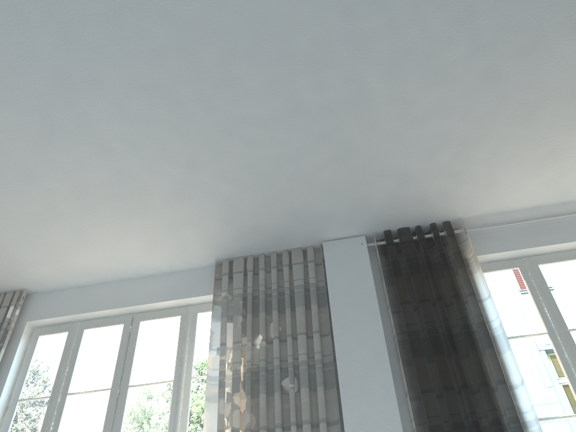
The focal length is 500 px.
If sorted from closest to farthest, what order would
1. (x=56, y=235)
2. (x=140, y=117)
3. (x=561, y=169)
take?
(x=140, y=117), (x=561, y=169), (x=56, y=235)

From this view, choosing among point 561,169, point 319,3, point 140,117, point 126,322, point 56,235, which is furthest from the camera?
point 126,322

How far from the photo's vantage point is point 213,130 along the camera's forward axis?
3449 millimetres

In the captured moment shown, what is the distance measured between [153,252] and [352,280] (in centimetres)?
177

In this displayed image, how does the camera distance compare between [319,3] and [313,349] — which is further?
[313,349]

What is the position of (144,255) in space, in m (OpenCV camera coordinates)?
(-1.28, 0.29, 4.43)

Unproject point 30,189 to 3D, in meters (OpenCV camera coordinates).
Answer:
(-1.95, -0.25, 3.79)

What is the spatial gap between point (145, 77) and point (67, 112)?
2.01 ft

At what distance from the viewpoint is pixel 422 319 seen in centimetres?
380

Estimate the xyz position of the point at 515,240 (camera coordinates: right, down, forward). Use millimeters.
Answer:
(1897, 151, 4159)

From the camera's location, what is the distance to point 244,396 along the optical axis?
3662mm

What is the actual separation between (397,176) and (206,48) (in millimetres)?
1734

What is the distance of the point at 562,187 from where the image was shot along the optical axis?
402 centimetres

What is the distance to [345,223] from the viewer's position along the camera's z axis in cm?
423

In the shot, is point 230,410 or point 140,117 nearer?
point 140,117

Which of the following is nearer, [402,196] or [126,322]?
[402,196]

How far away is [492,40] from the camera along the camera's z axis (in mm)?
3042

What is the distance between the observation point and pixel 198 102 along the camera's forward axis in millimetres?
3275

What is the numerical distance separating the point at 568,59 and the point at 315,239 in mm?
2284

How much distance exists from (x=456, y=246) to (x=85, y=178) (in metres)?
2.95

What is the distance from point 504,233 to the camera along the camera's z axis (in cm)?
423

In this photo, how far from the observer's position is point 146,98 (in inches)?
128

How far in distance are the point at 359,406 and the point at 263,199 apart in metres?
1.69
